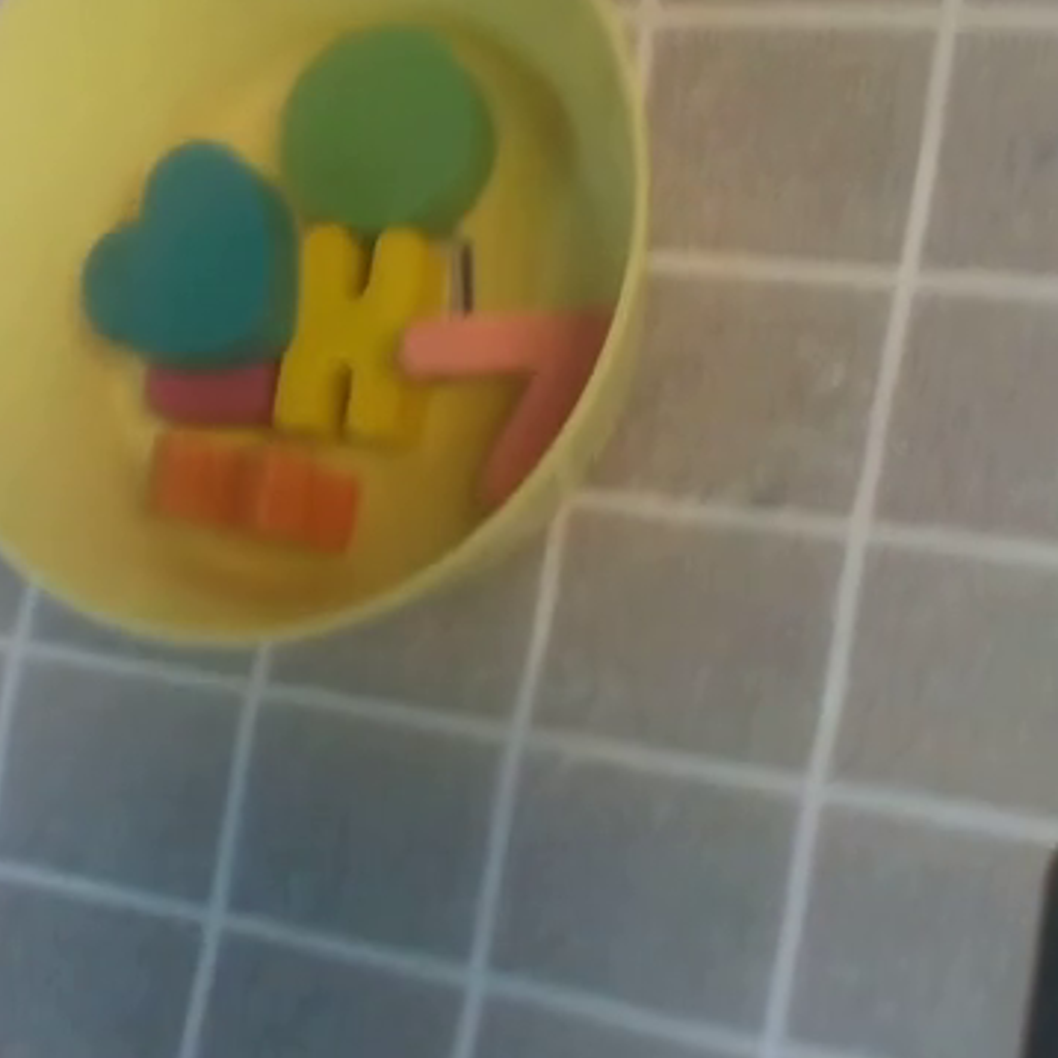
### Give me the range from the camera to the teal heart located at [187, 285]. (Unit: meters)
The depth is 0.289 m.

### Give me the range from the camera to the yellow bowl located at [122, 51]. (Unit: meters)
The depth is 0.295 m.

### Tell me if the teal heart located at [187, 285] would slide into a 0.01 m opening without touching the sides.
No

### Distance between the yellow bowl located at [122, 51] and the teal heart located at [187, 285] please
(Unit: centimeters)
That's roughly 4.1 cm.

